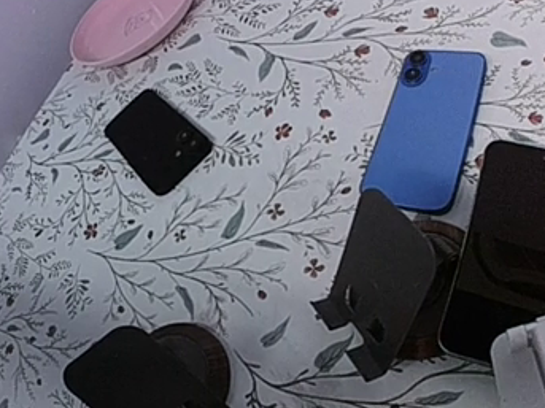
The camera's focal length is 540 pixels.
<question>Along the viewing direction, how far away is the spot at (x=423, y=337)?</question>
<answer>31.3 centimetres.</answer>
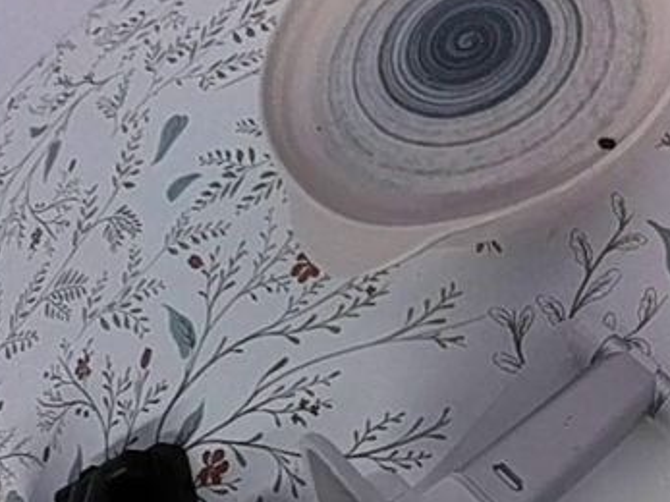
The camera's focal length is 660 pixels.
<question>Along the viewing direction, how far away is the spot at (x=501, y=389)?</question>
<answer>20.8 centimetres.</answer>
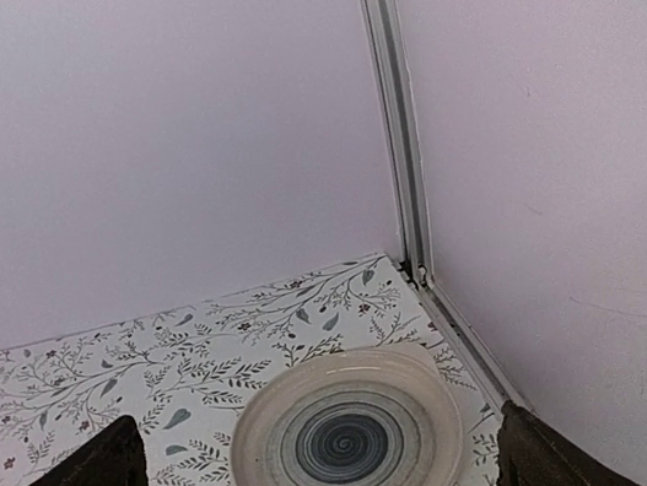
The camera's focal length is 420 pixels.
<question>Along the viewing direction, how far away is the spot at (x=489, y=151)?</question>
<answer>32.4 centimetres.</answer>
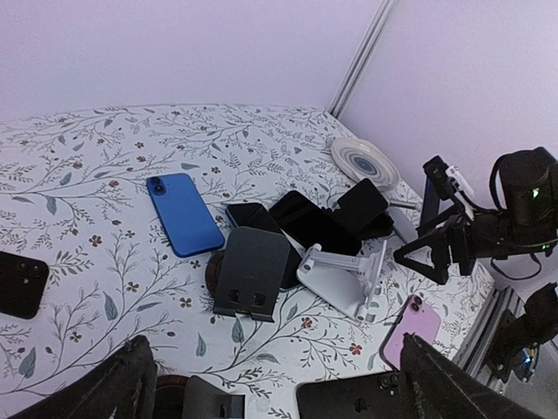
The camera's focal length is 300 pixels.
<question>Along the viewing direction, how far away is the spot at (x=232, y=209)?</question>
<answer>41.5 centimetres.</answer>
